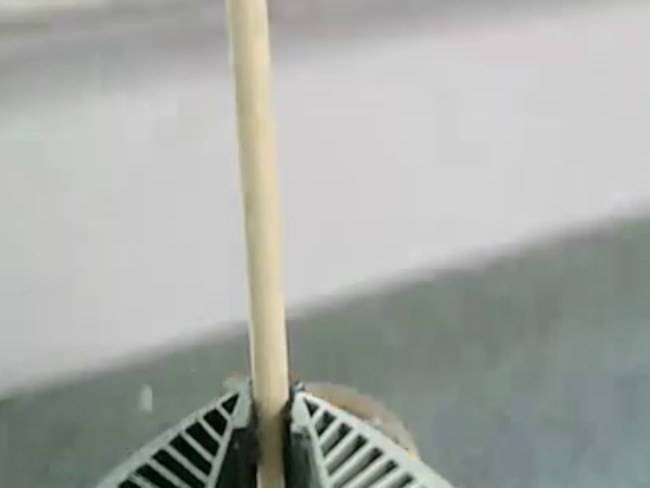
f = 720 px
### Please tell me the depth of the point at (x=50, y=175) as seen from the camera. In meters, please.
0.445

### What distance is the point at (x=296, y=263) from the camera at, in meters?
0.564

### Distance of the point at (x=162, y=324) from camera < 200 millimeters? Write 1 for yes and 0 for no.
0

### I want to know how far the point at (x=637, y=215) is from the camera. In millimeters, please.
703

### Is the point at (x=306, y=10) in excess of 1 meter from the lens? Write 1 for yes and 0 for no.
0

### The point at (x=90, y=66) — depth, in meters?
0.420

